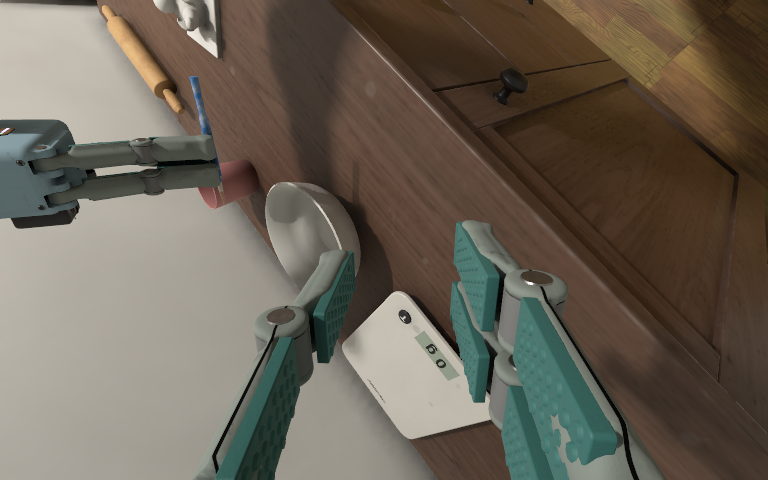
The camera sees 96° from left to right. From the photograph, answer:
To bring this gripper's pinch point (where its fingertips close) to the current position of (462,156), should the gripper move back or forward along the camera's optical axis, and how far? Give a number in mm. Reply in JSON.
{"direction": "forward", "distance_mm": 165}

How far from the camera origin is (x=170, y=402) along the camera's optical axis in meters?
0.46

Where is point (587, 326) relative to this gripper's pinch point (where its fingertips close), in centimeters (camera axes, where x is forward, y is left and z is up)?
(14.7, -15.4, -4.9)

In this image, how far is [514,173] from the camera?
316mm

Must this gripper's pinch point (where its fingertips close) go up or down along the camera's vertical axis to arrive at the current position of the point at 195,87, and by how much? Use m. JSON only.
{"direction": "up", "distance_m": 0.144}

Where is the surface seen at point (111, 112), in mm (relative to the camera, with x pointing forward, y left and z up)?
(670, 523, 245)

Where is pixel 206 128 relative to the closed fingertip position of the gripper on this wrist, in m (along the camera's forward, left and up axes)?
(0.175, 0.161, 0.116)

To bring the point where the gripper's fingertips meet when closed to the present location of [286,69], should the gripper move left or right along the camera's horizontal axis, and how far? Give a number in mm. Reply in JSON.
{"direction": "left", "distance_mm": 121}

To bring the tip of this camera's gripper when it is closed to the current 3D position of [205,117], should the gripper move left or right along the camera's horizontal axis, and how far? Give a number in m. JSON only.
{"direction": "left", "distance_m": 0.160}

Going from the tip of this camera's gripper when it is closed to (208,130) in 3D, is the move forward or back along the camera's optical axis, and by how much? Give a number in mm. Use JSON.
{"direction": "forward", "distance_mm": 176}

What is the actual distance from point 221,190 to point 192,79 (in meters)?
0.10

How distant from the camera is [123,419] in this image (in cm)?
43.6

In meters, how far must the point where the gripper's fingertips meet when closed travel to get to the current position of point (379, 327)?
0.34

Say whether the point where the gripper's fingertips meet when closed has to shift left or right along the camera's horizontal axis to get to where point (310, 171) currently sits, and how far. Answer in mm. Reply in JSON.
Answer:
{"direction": "left", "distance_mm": 103}

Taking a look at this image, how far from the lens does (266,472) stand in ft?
0.22

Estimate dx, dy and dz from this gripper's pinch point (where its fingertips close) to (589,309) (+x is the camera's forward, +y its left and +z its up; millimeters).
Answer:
(141, -152, -34)

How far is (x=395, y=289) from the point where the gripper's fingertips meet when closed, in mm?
300

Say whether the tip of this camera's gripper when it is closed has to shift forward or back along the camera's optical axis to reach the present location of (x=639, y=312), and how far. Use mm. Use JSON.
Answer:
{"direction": "forward", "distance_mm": 126}
